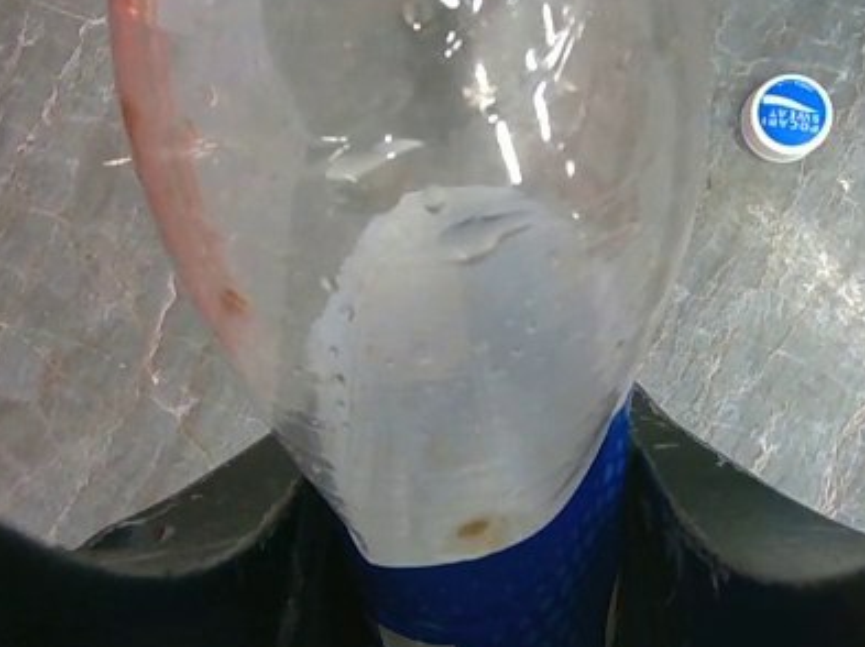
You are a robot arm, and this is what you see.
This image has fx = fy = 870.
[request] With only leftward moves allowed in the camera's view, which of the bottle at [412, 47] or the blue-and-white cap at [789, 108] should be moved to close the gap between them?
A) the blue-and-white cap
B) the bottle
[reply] A) the blue-and-white cap
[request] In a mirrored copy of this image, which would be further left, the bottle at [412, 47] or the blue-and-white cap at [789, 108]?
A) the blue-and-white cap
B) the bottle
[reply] A) the blue-and-white cap
